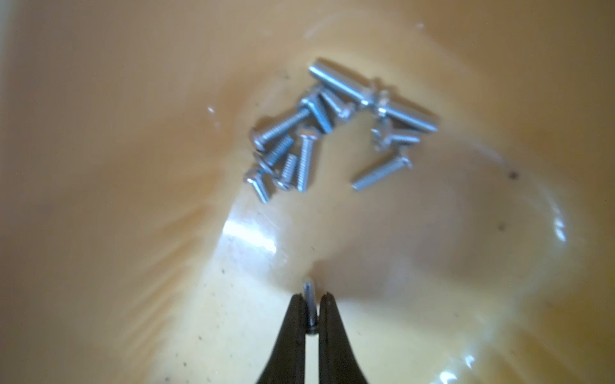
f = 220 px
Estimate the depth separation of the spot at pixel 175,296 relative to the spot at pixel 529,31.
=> ~0.036 meters
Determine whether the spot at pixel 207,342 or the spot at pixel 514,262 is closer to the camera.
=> the spot at pixel 514,262
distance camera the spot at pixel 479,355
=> ~0.107 meters
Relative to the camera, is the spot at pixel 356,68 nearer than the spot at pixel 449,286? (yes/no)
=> yes
